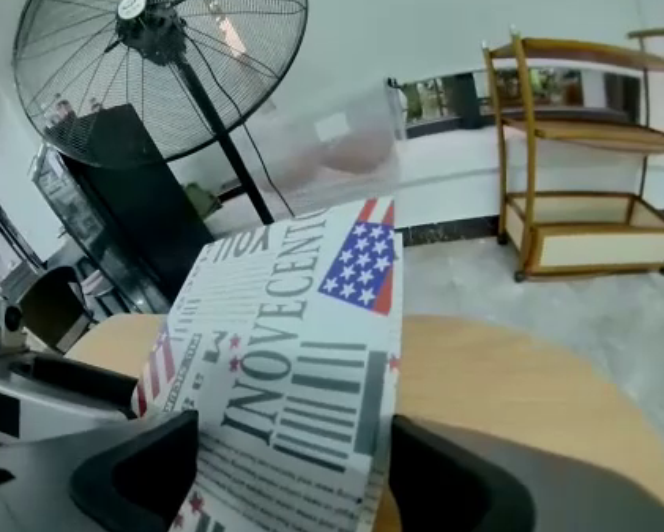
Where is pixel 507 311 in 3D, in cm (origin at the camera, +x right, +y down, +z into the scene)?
(52.1, 11.9, 63.3)

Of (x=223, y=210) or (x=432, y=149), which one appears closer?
(x=432, y=149)

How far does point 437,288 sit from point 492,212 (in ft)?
1.281

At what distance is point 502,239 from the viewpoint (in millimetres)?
849

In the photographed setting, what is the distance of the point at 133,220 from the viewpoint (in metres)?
0.700

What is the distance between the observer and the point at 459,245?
926 millimetres

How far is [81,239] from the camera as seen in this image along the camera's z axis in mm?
684

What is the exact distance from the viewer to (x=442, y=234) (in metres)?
0.964

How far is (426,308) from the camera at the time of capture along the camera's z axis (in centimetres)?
74.1

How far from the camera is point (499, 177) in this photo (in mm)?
776

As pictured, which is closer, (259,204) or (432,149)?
(259,204)

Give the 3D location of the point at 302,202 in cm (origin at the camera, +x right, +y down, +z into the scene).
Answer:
(-11.8, -26.0, 96.5)

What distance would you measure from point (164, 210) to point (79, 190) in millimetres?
343

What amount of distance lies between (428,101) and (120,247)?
133.8cm

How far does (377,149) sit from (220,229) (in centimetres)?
87.2

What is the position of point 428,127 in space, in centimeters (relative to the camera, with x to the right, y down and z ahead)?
(42.8, -60.4, 97.0)

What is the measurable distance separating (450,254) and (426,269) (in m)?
0.119

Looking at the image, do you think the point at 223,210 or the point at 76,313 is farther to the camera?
the point at 223,210

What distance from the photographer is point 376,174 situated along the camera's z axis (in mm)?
745

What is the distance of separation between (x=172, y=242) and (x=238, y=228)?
0.343 meters

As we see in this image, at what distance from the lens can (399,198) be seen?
91.8 centimetres
